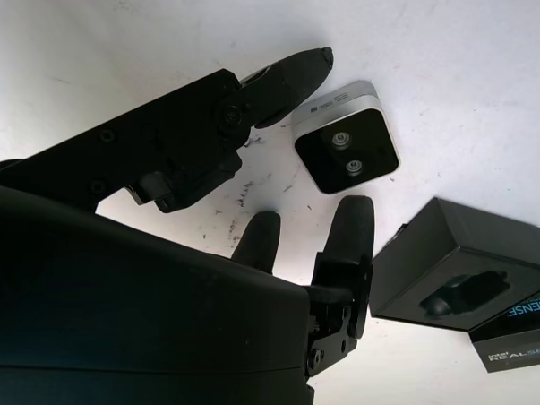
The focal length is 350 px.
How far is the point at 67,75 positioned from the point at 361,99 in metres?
0.126

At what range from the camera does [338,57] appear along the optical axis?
0.482 ft

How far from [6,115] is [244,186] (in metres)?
0.119

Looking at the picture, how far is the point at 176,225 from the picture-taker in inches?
9.03

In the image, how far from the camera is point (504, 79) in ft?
0.501

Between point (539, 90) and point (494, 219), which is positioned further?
point (494, 219)

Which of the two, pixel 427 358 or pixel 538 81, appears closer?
pixel 538 81

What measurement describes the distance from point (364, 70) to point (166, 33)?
0.274 feet

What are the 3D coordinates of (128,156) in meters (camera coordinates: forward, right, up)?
(0.078, -0.031, 0.010)

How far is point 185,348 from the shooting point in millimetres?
64

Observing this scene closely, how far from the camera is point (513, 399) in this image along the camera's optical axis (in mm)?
551

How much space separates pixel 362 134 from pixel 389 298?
124mm

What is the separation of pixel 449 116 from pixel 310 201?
0.287 ft

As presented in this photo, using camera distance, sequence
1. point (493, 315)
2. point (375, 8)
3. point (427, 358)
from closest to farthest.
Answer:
point (375, 8), point (493, 315), point (427, 358)

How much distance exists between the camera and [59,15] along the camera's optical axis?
0.135 meters

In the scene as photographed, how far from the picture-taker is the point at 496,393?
530mm

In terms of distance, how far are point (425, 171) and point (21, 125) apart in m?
0.209

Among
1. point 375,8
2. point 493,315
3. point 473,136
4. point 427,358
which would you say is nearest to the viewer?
point 375,8

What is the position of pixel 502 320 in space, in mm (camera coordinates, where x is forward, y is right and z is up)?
(275, 187, -95)

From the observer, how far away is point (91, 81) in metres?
0.155

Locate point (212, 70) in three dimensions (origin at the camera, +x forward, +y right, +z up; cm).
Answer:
(15.2, -2.5, 5.7)

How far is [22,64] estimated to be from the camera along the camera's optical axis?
0.149m
